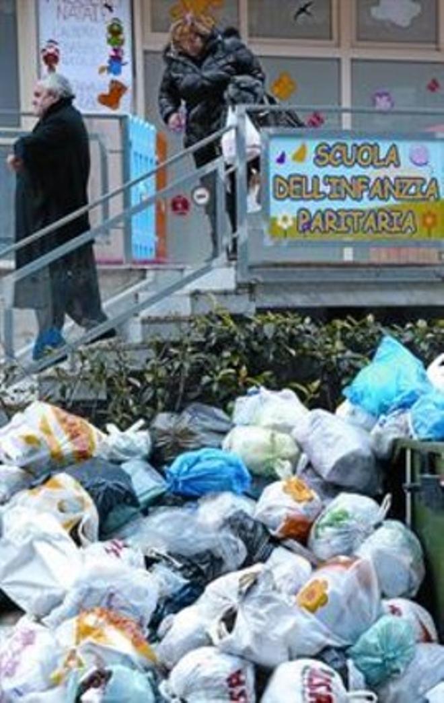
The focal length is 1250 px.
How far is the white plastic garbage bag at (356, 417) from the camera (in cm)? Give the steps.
Edge pixels: (338, 405), (373, 427)
Actual size ≈ 18.1 cm
Size in the image = sqrt((373 - 338)^2 + (427 - 405)^2) = 41 px
Distance = focal length * actual size / size in the image = 1250 * 18.1 / 41 = 551.8 cm
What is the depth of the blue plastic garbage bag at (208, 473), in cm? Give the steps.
Edge pixels: (165, 477), (248, 471)
Actual size ≈ 35.8 cm
Size in the image = sqrt((248 - 165)^2 + (477 - 471)^2) = 83 px
Distance = focal length * actual size / size in the image = 1250 * 35.8 / 83 = 539.2 cm
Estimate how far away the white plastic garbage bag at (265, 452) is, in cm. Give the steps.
Edge pixels: (222, 441), (297, 461)
Actual size ≈ 34.2 cm
Size in the image = sqrt((297 - 222)^2 + (461 - 441)^2) = 78 px
Distance = focal length * actual size / size in the image = 1250 * 34.2 / 78 = 548.1 cm
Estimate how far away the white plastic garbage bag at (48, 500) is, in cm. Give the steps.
Edge pixels: (10, 500), (97, 540)
Actual size ≈ 38.8 cm
Size in the image = sqrt((97 - 10)^2 + (540 - 500)^2) = 96 px
Distance = focal length * actual size / size in the image = 1250 * 38.8 / 96 = 505.2 cm
